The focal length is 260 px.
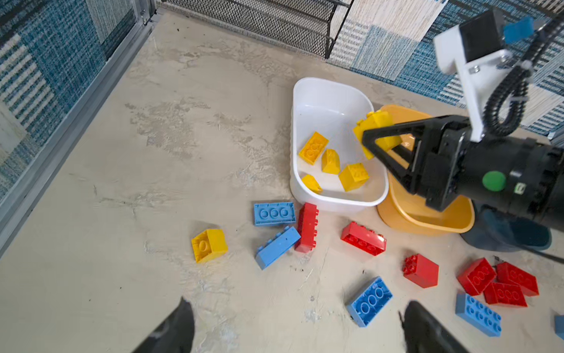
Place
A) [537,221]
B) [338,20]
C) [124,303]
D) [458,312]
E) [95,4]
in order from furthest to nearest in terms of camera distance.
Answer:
[338,20] → [95,4] → [458,312] → [124,303] → [537,221]

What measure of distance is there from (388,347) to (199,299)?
268 mm

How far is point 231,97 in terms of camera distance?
0.501 m

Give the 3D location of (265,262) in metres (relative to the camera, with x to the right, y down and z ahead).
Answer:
(-0.020, 0.106, 0.345)

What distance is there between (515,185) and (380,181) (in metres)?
0.245

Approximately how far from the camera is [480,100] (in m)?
0.200

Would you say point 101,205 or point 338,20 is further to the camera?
point 338,20

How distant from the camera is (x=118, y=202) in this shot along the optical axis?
374 millimetres

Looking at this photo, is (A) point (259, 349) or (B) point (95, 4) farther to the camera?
(B) point (95, 4)

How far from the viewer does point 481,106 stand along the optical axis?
0.200 m

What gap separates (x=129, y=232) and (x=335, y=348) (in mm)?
309

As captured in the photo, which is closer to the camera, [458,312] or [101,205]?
[101,205]

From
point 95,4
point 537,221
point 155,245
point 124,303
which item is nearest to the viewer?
point 537,221

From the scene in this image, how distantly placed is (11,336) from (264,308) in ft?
0.861

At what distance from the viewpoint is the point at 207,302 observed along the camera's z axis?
0.341m

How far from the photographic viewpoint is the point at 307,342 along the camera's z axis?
13.46 inches

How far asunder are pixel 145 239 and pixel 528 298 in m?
0.652

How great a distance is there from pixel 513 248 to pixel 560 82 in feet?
1.643

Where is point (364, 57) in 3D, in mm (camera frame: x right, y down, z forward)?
(214, -290, 642)

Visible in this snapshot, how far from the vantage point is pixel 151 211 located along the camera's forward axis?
377 millimetres

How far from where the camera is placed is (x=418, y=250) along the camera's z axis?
0.437m

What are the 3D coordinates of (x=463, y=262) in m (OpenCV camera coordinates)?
(0.330, 0.146, 0.446)

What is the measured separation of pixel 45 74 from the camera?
0.391m
